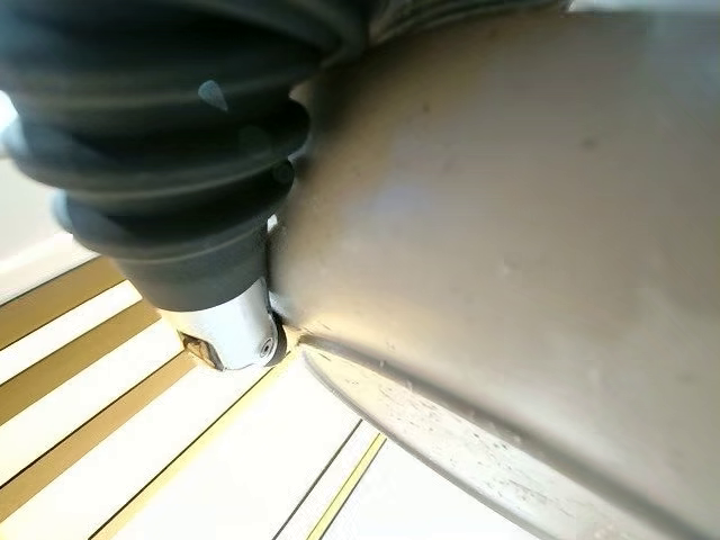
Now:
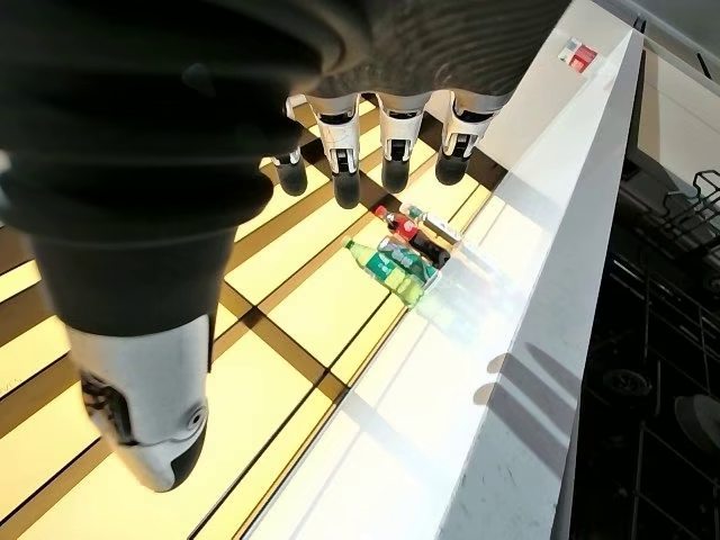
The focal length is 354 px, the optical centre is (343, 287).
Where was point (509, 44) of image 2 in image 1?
moved
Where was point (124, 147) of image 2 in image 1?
on the gripper
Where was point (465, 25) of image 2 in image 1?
moved
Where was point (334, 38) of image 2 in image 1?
on the gripper
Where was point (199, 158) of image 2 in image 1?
on the gripper
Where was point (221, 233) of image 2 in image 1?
on the gripper
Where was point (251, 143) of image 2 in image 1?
on the gripper
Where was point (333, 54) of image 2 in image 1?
on the gripper
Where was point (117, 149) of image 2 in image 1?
on the gripper
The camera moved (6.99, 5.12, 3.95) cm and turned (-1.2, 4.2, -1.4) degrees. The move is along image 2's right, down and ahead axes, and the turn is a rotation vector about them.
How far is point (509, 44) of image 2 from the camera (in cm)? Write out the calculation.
In image 1: it moved, so can't triangulate
Depth ≈ 8.3 cm
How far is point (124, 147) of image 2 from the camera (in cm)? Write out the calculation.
In image 1: it moves with the camera, so can't triangulate
Depth ≈ 5.3 cm
